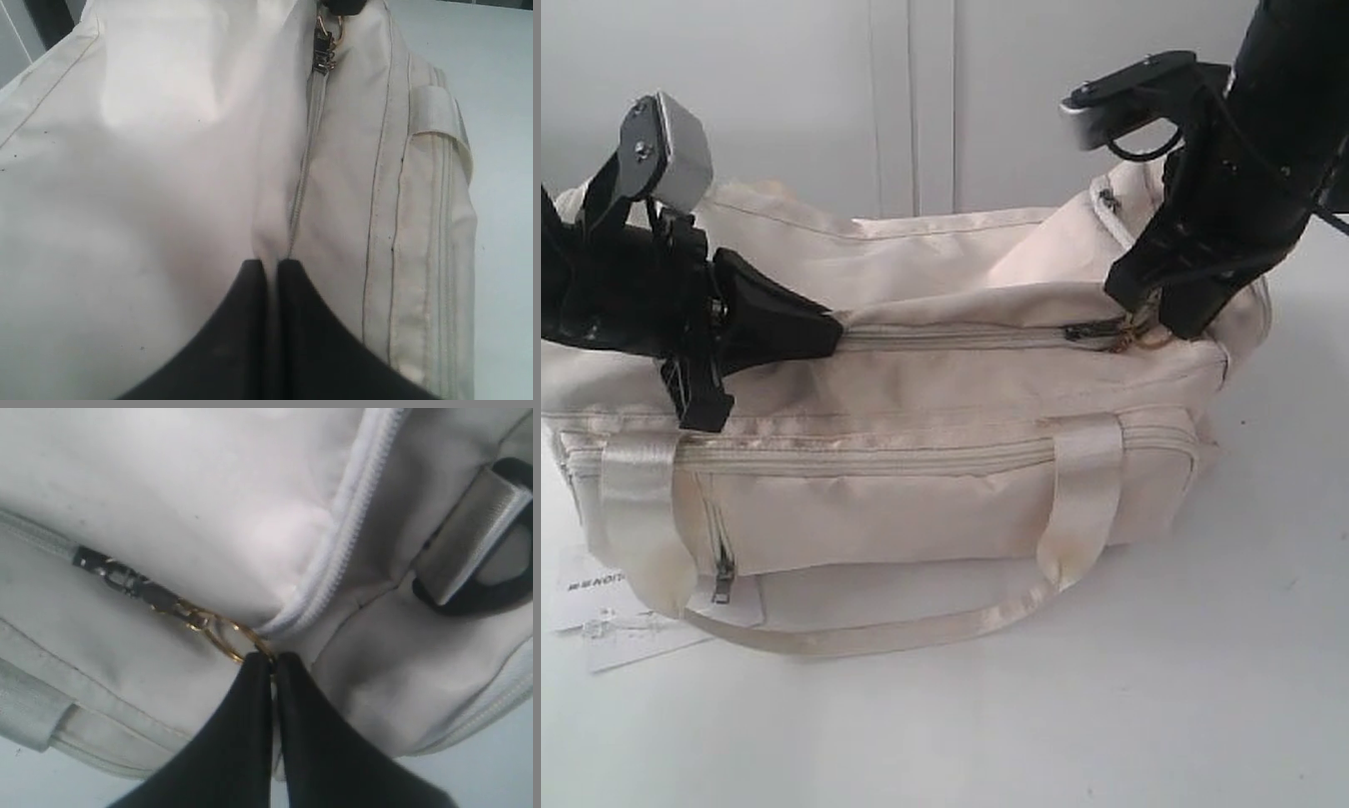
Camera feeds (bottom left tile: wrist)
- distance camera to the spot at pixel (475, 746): 30.7 cm
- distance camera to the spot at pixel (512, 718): 30.7 cm
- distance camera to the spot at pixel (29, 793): 28.3 cm
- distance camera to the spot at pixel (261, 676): 10.8 cm
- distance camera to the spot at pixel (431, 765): 30.4 cm
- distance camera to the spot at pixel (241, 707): 9.0 cm
